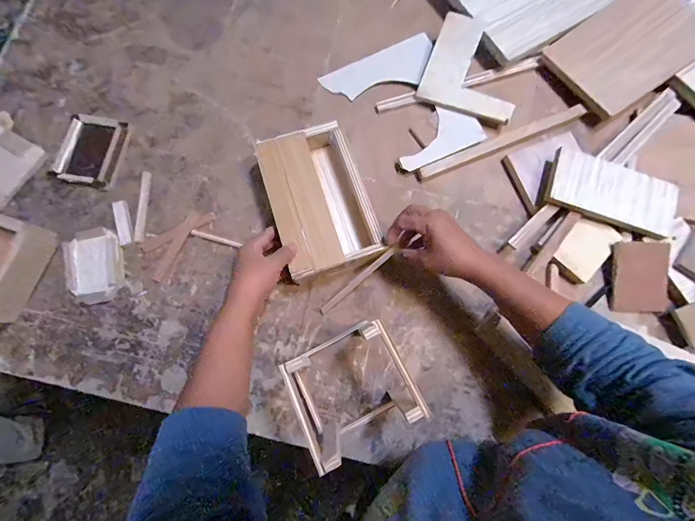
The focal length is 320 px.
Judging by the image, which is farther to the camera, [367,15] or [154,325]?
[367,15]

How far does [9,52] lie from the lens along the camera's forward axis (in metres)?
0.564

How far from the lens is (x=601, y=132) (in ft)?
1.792

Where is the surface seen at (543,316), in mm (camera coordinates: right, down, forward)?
(223, 64, 369)

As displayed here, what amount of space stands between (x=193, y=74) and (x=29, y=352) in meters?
0.508

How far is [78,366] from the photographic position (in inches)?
18.32

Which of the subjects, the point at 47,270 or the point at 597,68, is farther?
the point at 597,68

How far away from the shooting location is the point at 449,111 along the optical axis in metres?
0.547

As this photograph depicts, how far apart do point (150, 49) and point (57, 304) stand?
46.1 centimetres

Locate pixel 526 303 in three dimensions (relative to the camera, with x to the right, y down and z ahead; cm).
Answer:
(20.9, 5.1, 37.8)

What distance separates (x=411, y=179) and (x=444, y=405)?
354 mm

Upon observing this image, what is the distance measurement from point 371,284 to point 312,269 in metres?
0.101

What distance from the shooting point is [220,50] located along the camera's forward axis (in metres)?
0.580

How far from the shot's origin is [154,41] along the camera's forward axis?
1.913 ft

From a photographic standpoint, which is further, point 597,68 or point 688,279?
point 597,68

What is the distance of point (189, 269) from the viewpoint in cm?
49.9

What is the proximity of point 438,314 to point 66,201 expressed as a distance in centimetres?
60.3

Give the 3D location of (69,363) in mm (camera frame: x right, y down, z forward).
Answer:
(-399, 148, 466)

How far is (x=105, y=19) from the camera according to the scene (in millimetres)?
590

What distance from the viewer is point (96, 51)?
577 millimetres

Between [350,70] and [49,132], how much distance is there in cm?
51.2
